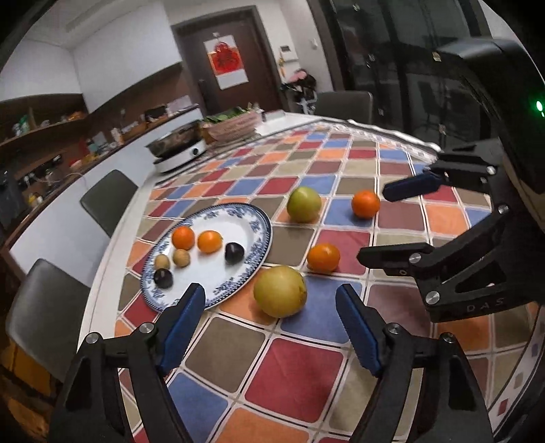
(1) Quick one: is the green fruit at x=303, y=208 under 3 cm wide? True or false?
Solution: False.
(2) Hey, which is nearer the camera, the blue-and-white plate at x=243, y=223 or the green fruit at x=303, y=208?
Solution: The green fruit.
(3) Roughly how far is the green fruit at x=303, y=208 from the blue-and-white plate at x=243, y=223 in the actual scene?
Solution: Roughly 10.2 cm.
